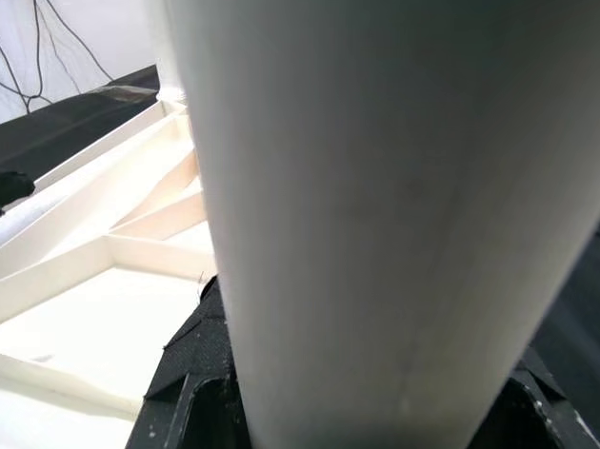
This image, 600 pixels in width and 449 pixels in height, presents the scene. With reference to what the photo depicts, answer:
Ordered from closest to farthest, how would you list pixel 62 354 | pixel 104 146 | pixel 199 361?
pixel 199 361, pixel 62 354, pixel 104 146

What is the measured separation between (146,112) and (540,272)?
0.584m

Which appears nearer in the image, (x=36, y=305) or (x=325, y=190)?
(x=325, y=190)

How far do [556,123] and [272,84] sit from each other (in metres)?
0.028

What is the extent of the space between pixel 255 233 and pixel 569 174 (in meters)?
0.036

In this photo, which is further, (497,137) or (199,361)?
(199,361)

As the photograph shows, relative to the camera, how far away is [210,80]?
0.143 feet

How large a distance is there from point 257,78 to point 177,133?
0.537 m

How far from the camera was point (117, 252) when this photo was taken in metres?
0.325

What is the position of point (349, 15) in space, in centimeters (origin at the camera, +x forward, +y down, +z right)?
(3.5, -1.9, 0.4)

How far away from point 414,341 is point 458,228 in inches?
0.69

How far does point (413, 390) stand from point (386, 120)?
0.129ft

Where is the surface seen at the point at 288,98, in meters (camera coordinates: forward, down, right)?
(0.040, -0.013, -0.001)

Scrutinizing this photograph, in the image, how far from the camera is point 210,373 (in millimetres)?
63

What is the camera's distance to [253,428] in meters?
0.063

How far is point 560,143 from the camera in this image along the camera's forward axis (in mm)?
39

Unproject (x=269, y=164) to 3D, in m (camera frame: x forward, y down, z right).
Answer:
(0.044, -0.007, -0.003)

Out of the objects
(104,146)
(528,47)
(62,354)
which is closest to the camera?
(528,47)

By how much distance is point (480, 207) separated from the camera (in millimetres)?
41

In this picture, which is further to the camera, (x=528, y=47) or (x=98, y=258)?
(x=98, y=258)

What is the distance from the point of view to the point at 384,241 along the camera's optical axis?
0.044m

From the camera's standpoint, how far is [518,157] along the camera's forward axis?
39 millimetres

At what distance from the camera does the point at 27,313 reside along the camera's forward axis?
28.8cm
